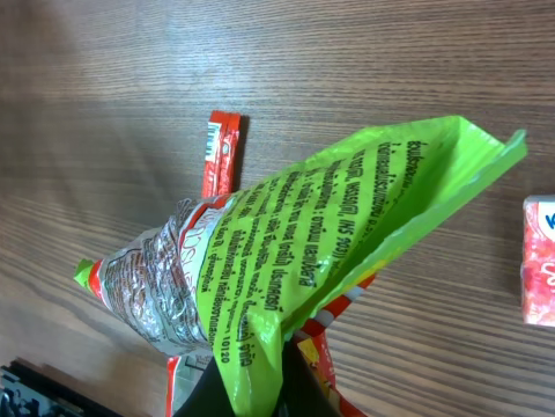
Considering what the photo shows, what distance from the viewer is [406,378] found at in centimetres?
28.2

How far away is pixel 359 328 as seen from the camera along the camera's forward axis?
292 mm

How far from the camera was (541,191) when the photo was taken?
23.4 centimetres

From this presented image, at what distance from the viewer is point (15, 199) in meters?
0.456

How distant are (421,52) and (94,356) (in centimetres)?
45.2

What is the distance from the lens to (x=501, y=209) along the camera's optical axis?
244 millimetres

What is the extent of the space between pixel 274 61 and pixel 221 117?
63 millimetres

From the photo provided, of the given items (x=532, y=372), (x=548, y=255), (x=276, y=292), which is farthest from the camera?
(x=532, y=372)

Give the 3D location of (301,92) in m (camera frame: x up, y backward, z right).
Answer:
(0.089, -0.289, 0.018)

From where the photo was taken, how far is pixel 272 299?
7.8 centimetres

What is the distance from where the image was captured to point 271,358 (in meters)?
0.072

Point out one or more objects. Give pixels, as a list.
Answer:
- packet (287, 261)

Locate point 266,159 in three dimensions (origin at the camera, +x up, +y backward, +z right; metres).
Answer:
(0.040, -0.307, -0.009)

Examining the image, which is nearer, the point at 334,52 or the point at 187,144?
the point at 334,52

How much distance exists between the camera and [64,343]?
45.0cm

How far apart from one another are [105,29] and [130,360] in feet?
1.141

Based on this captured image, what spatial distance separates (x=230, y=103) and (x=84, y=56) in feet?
0.612

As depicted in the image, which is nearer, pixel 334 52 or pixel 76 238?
pixel 334 52
